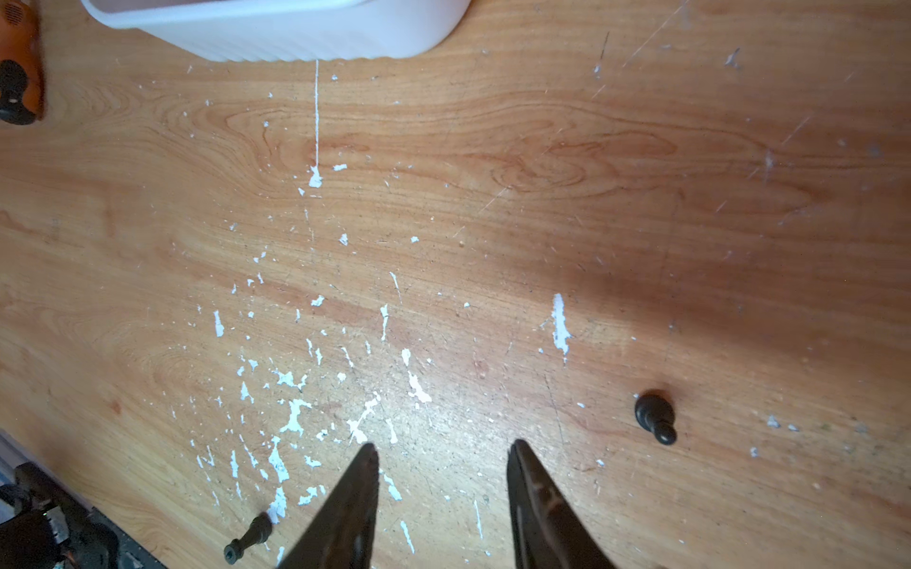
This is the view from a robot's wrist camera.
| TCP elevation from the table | 8.6 cm. |
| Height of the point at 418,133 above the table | 0.0 cm. |
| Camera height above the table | 17.2 cm. |
